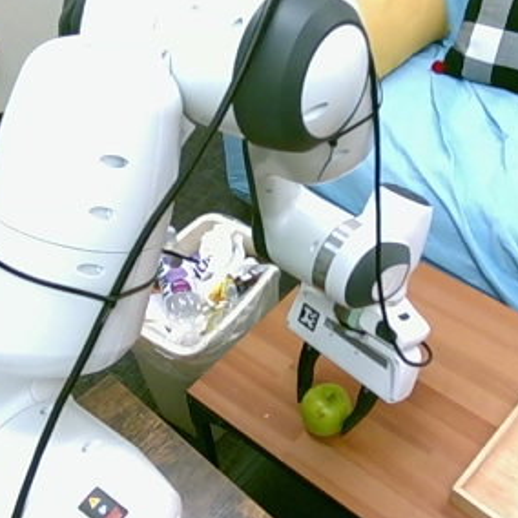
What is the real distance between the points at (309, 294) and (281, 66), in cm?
59.2
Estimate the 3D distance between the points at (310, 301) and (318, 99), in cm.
58.0
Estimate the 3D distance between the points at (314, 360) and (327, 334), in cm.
5.5
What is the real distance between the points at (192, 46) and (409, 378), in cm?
58.5
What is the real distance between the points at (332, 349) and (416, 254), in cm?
18.1
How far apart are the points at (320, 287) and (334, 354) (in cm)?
17.2
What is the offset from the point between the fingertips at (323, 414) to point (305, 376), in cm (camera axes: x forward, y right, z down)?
-0.1, -2.6, -5.4
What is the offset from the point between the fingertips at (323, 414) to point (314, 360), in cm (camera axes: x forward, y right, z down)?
-1.5, -1.3, -7.9
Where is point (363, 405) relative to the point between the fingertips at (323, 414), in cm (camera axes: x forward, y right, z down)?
-6.6, 5.1, -2.5
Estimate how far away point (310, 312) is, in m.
0.99
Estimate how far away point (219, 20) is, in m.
0.43
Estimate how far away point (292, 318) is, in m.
1.02
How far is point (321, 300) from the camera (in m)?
0.98
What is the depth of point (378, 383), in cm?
93.3
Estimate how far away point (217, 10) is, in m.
0.44
